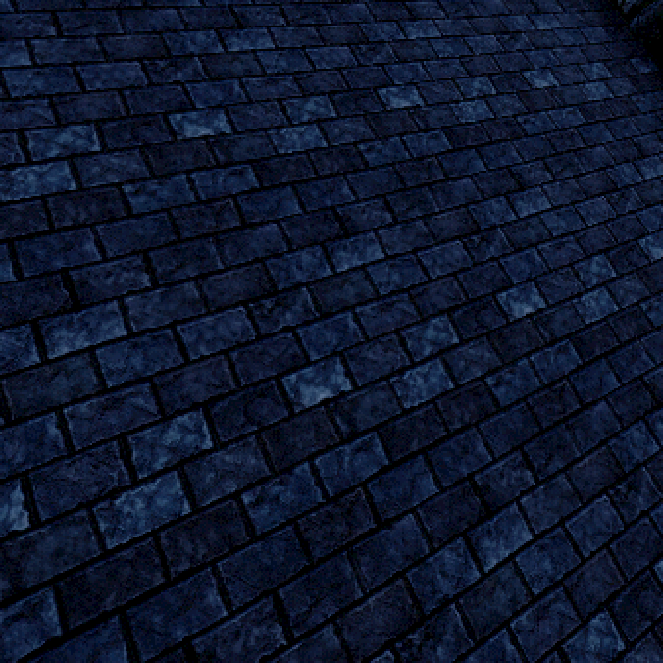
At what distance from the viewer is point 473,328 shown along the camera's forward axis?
3.62 meters

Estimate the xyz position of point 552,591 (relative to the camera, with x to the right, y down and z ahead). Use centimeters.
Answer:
(97, 113, 327)

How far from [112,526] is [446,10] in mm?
4284

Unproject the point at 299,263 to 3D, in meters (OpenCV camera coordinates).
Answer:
(-0.17, -0.36, 3.21)

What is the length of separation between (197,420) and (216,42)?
2.23 metres

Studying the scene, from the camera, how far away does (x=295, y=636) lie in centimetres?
263

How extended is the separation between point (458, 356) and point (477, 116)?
73.1 inches

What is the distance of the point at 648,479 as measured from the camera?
382cm

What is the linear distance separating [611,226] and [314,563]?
3.16m

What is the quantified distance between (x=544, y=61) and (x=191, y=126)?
3246mm

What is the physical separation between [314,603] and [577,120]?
3.97m

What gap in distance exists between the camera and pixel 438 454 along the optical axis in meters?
3.22

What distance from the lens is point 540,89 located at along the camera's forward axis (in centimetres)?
483

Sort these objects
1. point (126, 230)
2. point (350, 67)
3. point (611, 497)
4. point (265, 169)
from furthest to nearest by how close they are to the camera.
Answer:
point (350, 67)
point (611, 497)
point (265, 169)
point (126, 230)

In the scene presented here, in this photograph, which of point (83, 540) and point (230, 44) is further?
point (230, 44)

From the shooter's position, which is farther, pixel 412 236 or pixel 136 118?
pixel 412 236

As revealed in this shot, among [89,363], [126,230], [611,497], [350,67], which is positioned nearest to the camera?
[89,363]

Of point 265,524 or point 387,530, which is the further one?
point 387,530

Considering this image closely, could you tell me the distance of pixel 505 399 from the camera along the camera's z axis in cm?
354

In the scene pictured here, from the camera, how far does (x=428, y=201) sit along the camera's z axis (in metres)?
3.82

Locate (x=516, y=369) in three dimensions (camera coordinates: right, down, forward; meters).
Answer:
(0.98, 0.17, 3.66)

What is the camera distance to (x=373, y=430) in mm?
3094

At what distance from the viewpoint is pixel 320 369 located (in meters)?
3.07
